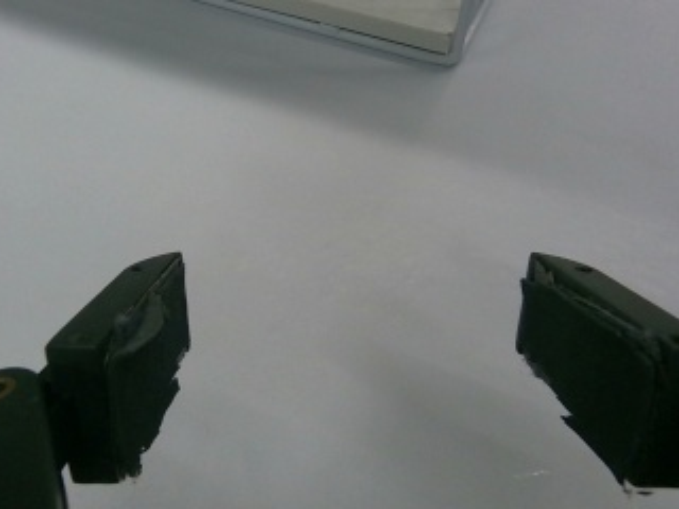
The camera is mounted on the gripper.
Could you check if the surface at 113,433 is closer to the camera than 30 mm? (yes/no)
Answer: No.
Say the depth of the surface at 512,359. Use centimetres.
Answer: 15.1
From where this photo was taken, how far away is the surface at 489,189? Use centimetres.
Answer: 17.8
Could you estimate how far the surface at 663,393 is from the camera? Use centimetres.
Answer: 6.8
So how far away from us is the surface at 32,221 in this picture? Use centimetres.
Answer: 18.0
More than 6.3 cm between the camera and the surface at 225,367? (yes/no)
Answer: Yes.
